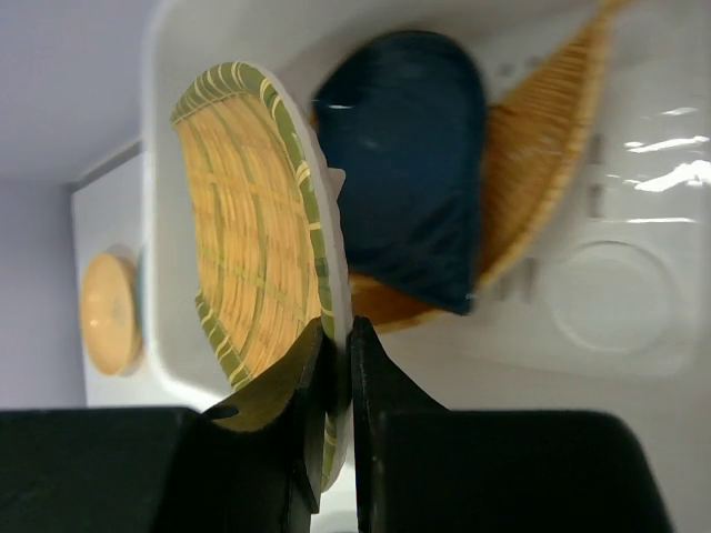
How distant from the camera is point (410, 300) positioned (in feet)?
0.895

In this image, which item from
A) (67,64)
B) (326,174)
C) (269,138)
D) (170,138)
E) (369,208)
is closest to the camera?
(326,174)

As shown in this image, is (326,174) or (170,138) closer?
(326,174)

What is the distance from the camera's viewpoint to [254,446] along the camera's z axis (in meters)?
0.044

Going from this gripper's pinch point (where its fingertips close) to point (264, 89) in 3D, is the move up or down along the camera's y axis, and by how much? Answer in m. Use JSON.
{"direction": "up", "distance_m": 0.082}

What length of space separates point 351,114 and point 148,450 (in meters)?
0.297

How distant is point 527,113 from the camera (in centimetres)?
27.6

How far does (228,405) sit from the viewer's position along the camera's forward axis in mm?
76

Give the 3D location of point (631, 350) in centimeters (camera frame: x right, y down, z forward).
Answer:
(17.0, 5.0, 26.9)

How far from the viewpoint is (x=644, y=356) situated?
10.50 inches

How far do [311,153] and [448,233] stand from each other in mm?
146

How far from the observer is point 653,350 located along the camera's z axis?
0.263 metres

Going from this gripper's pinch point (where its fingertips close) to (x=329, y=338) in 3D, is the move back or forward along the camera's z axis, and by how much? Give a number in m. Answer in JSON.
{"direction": "back", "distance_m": 0.027}

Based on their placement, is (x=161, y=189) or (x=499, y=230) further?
(x=161, y=189)

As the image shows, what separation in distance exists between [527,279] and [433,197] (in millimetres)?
96

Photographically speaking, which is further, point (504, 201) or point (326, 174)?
point (504, 201)

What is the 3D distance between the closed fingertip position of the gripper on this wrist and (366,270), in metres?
0.128

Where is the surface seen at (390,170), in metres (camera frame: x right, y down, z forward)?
(0.021, -0.064, 0.282)

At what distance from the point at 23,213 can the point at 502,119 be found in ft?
2.977

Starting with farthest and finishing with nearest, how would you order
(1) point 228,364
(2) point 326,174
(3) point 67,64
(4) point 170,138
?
(3) point 67,64 > (4) point 170,138 > (1) point 228,364 > (2) point 326,174

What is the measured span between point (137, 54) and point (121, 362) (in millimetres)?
464

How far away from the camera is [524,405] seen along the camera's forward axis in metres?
0.317

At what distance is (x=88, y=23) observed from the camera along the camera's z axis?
403 millimetres

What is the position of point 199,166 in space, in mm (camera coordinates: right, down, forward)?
(-93, -61, 257)

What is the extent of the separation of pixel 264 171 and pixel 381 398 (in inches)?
5.70

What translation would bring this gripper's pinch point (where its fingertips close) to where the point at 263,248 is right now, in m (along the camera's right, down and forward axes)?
(-0.041, -0.030, 0.068)

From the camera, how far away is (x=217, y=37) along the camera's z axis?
296 millimetres
